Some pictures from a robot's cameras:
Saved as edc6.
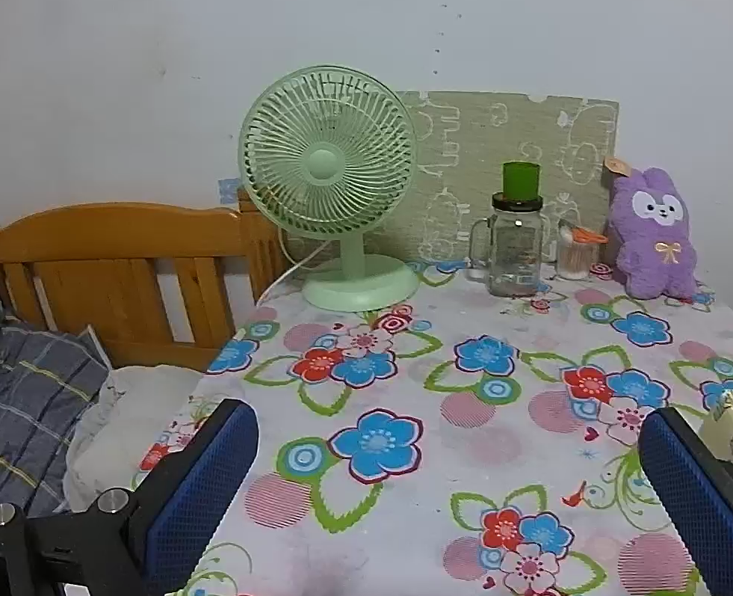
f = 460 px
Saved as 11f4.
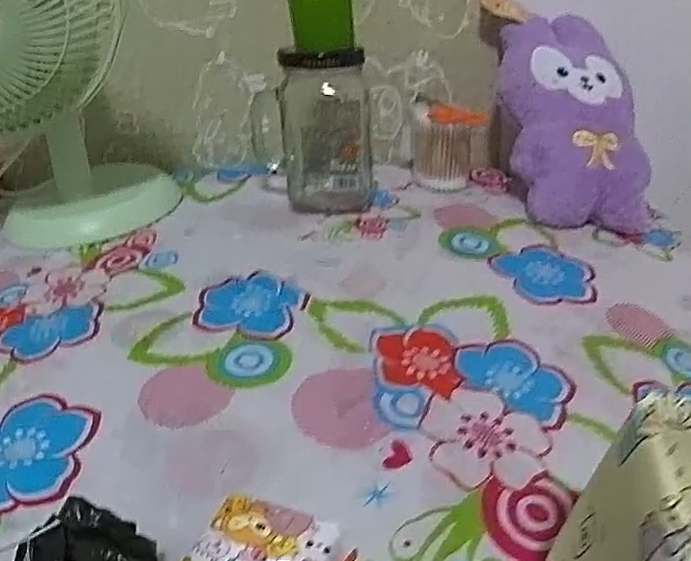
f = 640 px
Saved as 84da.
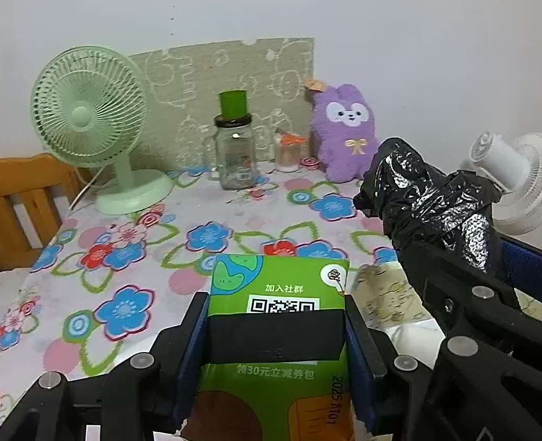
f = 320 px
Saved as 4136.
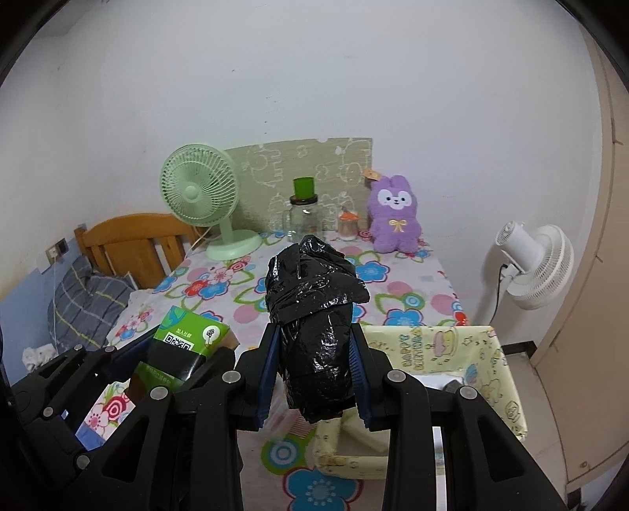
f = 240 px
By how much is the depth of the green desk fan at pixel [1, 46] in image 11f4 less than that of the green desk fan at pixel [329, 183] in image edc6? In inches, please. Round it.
5

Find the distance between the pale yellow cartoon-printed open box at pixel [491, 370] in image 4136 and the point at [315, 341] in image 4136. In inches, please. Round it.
9

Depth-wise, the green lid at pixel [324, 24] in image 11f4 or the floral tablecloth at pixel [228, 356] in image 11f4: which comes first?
floral tablecloth

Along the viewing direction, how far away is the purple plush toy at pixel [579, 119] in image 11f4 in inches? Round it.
21

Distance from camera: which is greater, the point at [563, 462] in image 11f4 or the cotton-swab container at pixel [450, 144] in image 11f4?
cotton-swab container at pixel [450, 144] in image 11f4

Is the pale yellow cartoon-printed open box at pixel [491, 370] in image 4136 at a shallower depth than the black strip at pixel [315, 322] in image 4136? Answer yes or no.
no

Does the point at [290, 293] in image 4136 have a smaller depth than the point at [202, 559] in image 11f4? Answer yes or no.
yes

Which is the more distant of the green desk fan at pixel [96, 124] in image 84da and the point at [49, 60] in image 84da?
point at [49, 60] in image 84da

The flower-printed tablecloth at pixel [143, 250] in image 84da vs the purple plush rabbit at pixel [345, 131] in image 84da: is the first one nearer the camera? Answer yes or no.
yes

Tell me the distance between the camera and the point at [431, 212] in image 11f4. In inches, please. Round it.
22

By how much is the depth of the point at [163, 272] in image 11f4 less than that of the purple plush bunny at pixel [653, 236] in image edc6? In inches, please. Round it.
5

